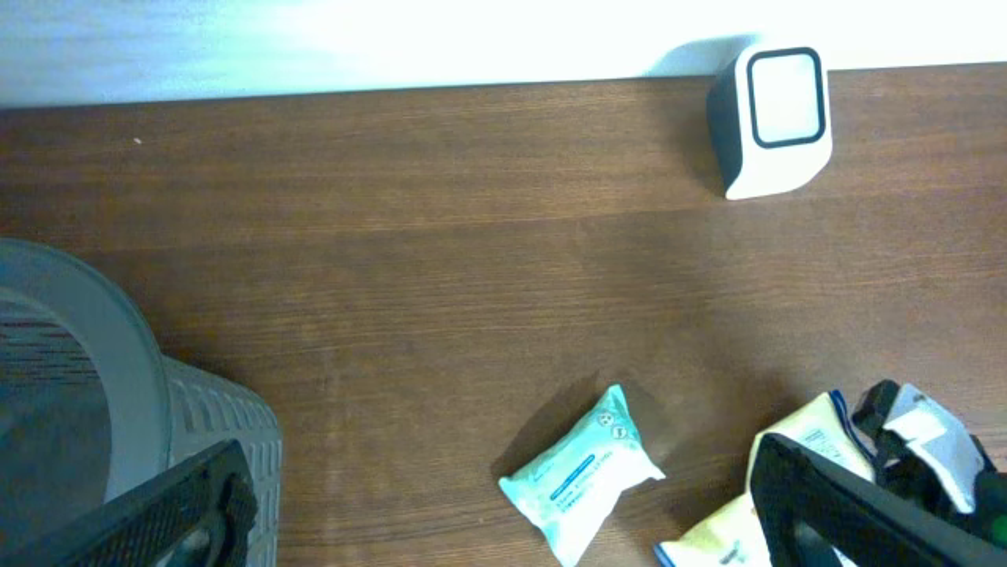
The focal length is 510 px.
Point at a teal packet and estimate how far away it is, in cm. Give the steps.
Position in the image: (564, 489)
Edges: (535, 523), (639, 436)
Size in pixels = √((639 - 535)² + (523 - 436)²) = 136 px
Real size ≈ 11.1 cm
Distance = focal length × real size / size in pixels = 510 × 11.1 / 136 = 41.6 cm
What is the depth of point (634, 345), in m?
0.474
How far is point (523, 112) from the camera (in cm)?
51.9
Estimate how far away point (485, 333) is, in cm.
46.7
